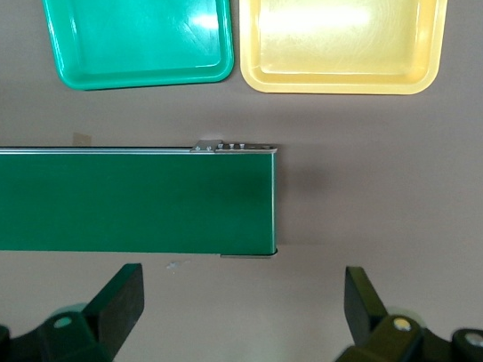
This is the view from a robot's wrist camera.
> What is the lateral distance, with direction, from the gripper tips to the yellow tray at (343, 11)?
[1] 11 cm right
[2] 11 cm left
[1] 11 cm right
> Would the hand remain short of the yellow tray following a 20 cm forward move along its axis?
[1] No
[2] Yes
[2] Yes
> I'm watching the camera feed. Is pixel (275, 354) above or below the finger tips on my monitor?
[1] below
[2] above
[1] below
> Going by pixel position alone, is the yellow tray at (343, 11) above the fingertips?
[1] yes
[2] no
[1] yes
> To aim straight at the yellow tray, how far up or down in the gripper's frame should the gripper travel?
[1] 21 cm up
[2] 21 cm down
[1] 21 cm up
